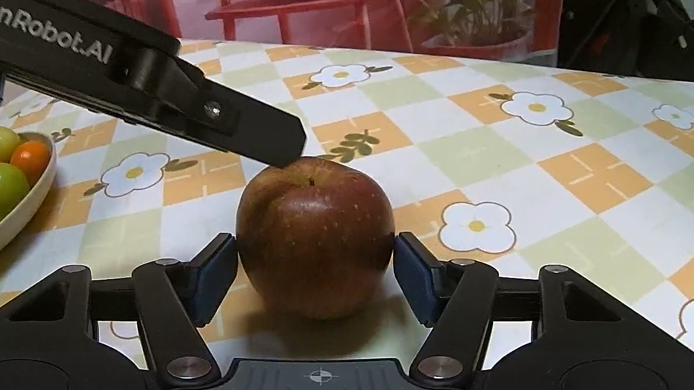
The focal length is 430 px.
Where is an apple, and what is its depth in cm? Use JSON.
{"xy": [316, 235], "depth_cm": 12.1}
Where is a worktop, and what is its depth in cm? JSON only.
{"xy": [593, 155], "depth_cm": 22.9}
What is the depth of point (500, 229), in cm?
19.4
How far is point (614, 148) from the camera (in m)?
0.230
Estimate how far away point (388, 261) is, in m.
0.136
